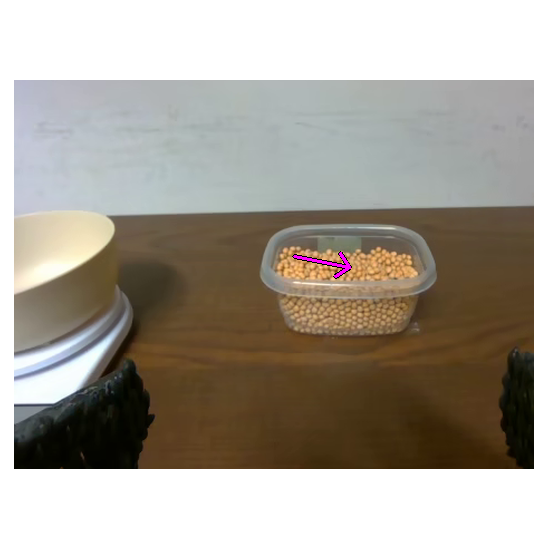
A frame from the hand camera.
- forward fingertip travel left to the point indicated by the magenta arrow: 0.263 meters
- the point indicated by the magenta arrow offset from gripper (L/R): right: 0.032 meters
